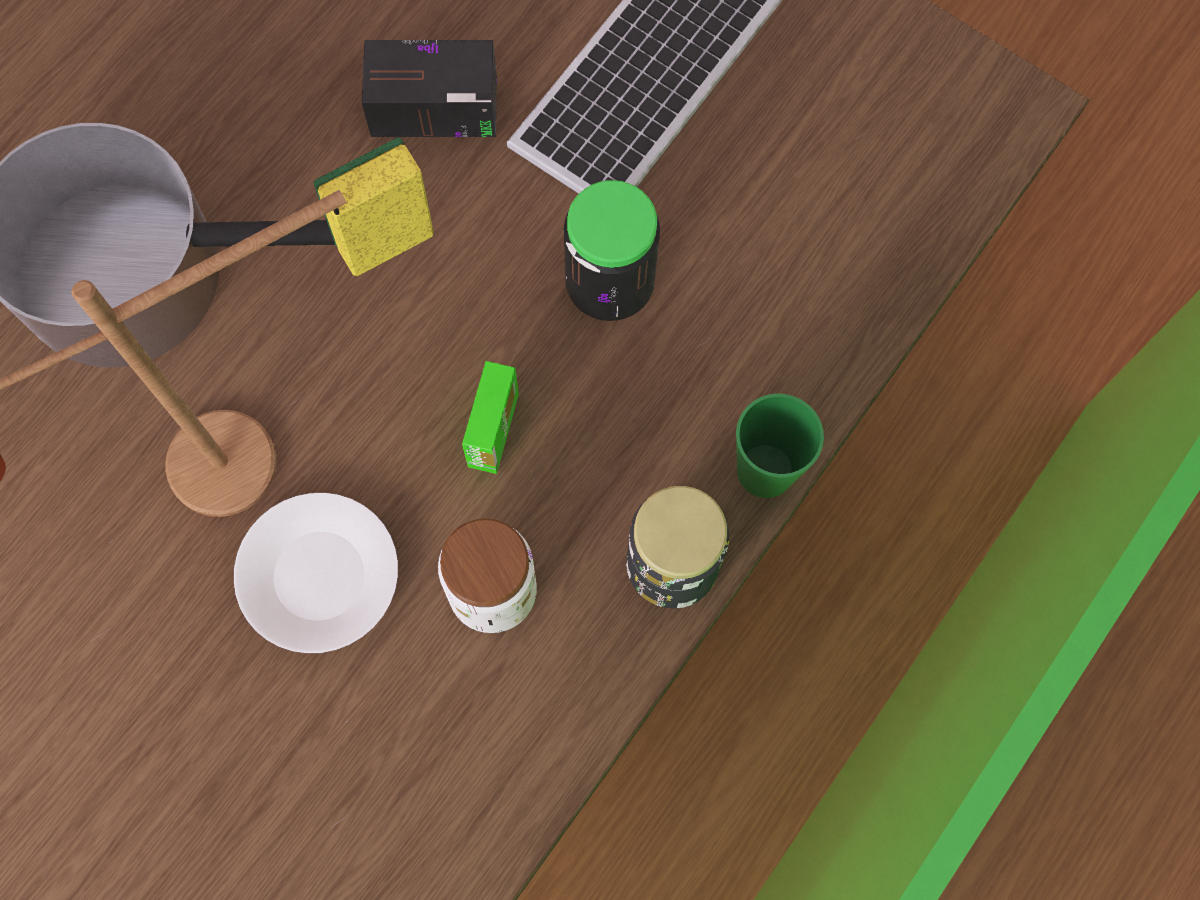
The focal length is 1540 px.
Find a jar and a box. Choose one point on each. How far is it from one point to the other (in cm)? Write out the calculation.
Jar: pixel (488, 575), depth ≈ 128.3 cm
Box: pixel (430, 88), depth ≈ 147.4 cm
Difference in the image plane ≈ 45.7 cm
Depth difference = 147.4 − 128.3 = 19.1 cm
Total distance = √(difference in the image plane² + depth difference²) = √(45.7² + 19.1²) = 49.5 cm
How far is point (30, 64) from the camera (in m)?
1.555
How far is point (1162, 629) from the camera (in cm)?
201.9
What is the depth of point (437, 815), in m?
1.344
